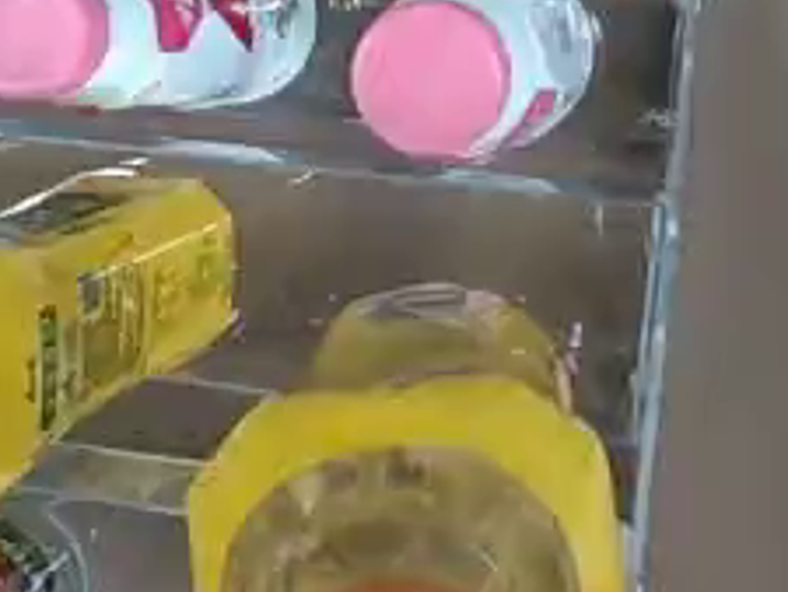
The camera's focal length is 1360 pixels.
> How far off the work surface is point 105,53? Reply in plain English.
Relative to the work surface, the height of point 105,53 is 17.6 centimetres.
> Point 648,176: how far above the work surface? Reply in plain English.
Measured up from the work surface, point 648,176 is at 0.0 centimetres.
